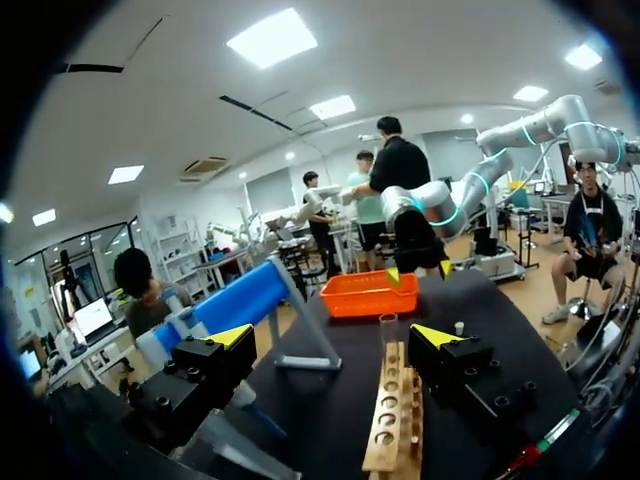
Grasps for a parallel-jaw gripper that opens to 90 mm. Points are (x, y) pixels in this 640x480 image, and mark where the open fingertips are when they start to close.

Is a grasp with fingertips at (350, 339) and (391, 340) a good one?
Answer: No

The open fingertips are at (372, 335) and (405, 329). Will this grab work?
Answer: Yes

